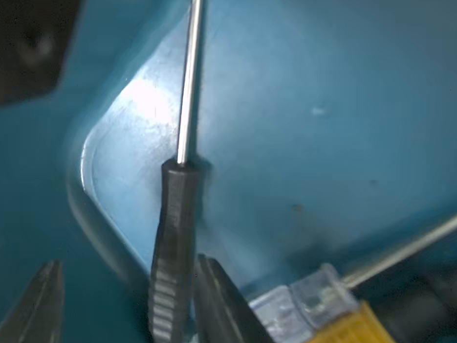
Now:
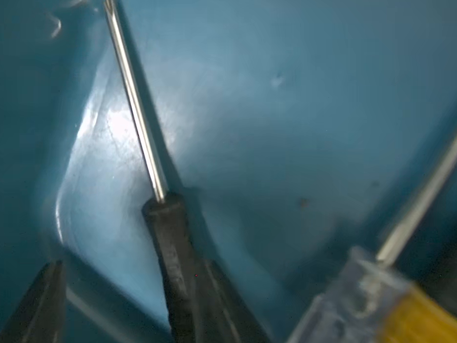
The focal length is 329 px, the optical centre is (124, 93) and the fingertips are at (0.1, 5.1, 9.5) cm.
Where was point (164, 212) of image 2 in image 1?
[181, 175]
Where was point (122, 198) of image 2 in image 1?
[145, 153]
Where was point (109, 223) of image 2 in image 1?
[127, 169]
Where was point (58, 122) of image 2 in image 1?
[114, 73]
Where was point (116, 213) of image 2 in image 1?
[136, 163]
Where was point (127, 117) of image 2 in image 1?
[174, 90]
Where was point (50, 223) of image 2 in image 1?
[75, 153]
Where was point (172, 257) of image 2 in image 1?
[174, 210]
